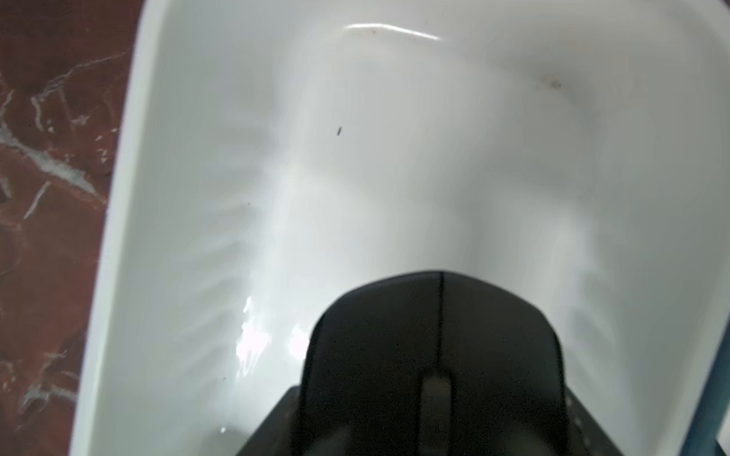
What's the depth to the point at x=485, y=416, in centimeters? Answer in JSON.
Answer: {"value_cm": 7.1}
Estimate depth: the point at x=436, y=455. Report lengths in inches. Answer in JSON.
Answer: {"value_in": 2.8}
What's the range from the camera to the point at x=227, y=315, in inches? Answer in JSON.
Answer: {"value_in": 7.1}
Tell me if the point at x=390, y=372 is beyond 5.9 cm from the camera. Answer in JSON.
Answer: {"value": true}
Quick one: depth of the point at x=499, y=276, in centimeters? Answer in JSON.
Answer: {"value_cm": 15.9}
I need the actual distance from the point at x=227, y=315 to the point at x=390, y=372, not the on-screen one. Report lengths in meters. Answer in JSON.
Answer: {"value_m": 0.123}
